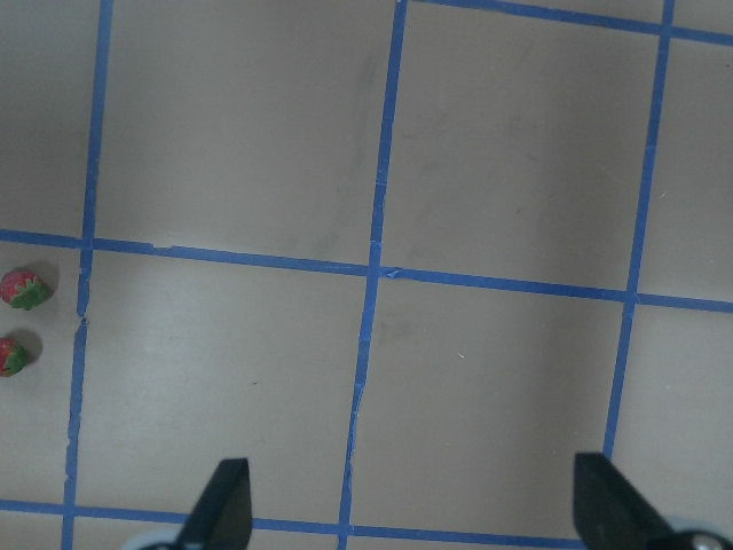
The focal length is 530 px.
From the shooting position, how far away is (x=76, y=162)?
0.44 meters

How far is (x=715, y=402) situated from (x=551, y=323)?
17.6 centimetres

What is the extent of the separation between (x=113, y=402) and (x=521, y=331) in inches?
14.23

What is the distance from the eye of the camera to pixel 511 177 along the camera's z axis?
18.37 inches

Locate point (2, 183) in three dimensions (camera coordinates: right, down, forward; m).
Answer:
(-0.304, -0.077, 0.440)

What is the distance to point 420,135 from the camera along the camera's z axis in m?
0.46

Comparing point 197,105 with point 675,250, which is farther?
point 675,250

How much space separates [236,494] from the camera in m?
0.13

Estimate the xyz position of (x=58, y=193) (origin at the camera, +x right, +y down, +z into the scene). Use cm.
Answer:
(-25.8, -7.0, 44.3)

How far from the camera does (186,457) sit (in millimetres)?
464

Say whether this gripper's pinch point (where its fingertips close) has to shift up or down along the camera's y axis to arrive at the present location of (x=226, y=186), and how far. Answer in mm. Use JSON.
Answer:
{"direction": "up", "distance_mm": 135}

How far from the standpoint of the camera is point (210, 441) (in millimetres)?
464

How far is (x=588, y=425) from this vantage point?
48.6 cm

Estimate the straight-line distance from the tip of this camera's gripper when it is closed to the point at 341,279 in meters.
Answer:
0.31

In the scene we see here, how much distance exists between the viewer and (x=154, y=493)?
1.520 ft

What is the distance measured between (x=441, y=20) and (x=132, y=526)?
514 mm

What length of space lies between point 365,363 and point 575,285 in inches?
7.88

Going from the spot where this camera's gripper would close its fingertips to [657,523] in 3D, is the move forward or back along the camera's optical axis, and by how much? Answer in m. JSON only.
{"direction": "back", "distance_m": 0.050}

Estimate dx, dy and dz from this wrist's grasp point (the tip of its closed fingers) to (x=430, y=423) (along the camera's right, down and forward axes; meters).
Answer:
(0.043, 0.073, 0.316)

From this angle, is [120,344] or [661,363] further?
[661,363]

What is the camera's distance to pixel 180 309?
0.46 metres

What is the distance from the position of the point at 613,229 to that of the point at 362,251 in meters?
0.23

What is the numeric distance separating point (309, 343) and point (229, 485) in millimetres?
336

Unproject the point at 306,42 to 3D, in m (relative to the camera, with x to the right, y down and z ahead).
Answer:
(-0.052, -0.197, 0.448)
